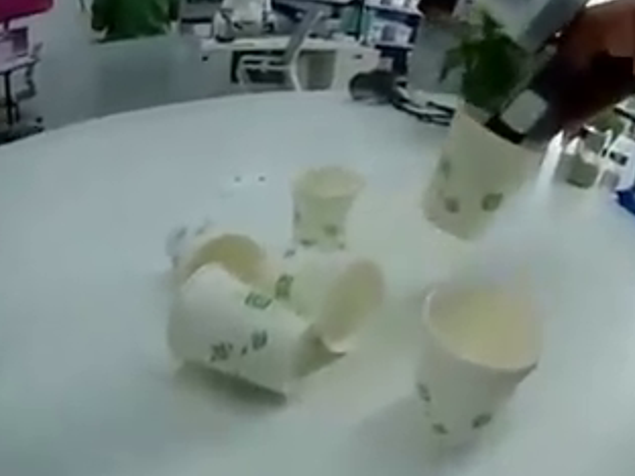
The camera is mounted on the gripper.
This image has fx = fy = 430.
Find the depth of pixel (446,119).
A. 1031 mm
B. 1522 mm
A
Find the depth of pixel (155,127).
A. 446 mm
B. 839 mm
B
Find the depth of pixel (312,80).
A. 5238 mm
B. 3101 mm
B
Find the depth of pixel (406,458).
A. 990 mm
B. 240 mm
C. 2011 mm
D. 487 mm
B
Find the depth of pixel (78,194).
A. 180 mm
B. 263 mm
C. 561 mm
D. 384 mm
C
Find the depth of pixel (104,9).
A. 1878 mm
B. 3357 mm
A
